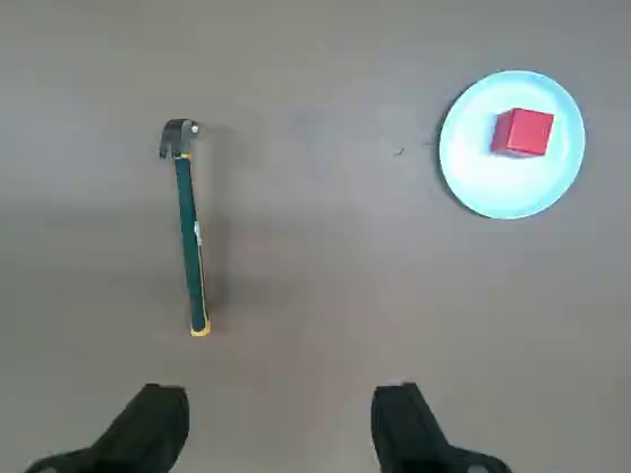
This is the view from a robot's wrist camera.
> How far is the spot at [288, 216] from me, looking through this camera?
In camera coordinates, the spot at [288, 216] has a depth of 58.7 centimetres.
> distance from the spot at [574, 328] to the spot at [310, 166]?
Measured point to point, the spot at [574, 328] and the spot at [310, 166] are 43.1 centimetres apart.
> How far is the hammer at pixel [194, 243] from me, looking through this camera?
The hammer at pixel [194, 243] has a depth from the camera of 55.0 centimetres.
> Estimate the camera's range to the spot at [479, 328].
The camera depth at the spot at [479, 328] is 60.7 centimetres.
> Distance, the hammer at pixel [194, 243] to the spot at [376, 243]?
The estimated distance from the spot at [376, 243] to the hammer at pixel [194, 243] is 23.8 centimetres.
